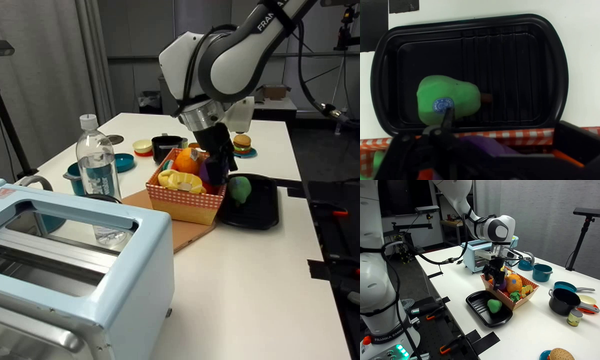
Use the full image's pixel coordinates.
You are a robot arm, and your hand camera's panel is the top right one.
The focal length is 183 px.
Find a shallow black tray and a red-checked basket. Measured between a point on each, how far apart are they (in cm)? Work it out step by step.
Shallow black tray: at (427, 57), depth ≈ 27.5 cm
Red-checked basket: at (530, 134), depth ≈ 14.5 cm
Offset across the image ≈ 13.9 cm
Depth offset = 27.5 - 14.5 = 13.0 cm
Straight-line distance = sqrt(offset across the image^2 + depth offset^2) = sqrt(13.9^2 + 13.0^2) = 19.0 cm
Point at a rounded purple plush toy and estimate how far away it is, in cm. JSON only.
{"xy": [490, 145], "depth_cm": 14.7}
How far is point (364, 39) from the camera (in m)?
0.292
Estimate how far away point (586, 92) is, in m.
0.245
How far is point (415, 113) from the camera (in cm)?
27.3
